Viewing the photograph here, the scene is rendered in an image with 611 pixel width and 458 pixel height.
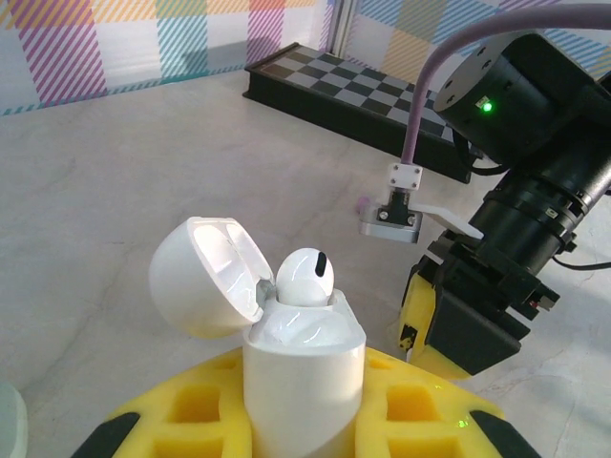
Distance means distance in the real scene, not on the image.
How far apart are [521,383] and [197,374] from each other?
12.56 inches

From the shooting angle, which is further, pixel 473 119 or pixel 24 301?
pixel 24 301

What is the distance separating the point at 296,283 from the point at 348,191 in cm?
37.4

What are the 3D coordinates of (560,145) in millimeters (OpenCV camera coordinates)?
(167, -54, 237)

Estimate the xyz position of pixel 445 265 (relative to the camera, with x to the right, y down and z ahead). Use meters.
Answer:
(0.096, 0.023, 0.247)

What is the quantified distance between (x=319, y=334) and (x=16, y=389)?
0.793ft

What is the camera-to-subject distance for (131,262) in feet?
1.037

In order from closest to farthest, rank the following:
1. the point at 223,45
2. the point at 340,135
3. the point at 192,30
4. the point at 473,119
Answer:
the point at 473,119 → the point at 340,135 → the point at 192,30 → the point at 223,45

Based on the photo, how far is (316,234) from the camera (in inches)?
15.08

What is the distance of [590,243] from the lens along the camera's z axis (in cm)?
46.0

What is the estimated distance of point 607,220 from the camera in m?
0.507

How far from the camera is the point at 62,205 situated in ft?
1.146

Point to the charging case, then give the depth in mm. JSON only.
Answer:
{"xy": [304, 366], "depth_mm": 54}

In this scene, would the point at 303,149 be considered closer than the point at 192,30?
Yes

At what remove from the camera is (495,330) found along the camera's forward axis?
0.229m

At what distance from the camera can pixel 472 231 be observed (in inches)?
9.63

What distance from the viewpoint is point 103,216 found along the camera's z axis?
348 millimetres

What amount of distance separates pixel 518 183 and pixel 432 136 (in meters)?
0.269
